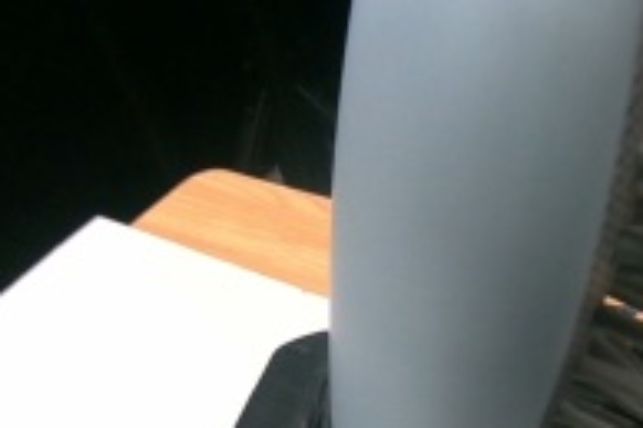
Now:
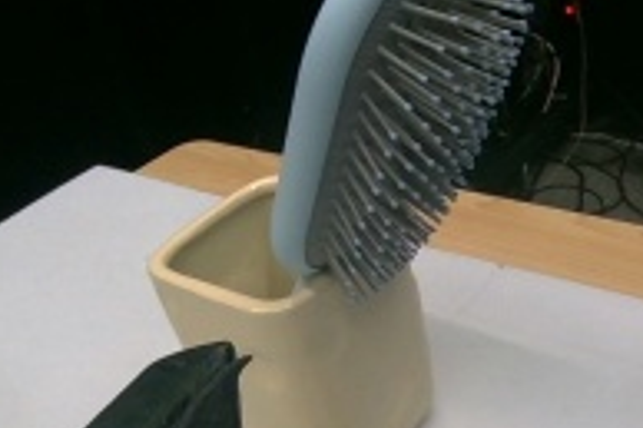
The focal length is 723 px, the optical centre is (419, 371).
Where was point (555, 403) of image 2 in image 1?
out of view
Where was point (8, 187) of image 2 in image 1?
out of view
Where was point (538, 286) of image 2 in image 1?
out of view
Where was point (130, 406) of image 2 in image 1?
on the gripper
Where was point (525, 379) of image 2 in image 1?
out of view
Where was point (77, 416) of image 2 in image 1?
out of view
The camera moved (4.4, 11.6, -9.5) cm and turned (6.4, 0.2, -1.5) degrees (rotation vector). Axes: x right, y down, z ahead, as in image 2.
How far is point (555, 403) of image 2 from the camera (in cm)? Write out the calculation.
Same point in image 1: out of view, so can't triangulate
Depth ~ 33.6 cm
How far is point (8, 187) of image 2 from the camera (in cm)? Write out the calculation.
Same point in image 1: out of view, so can't triangulate
Depth ~ 119.4 cm
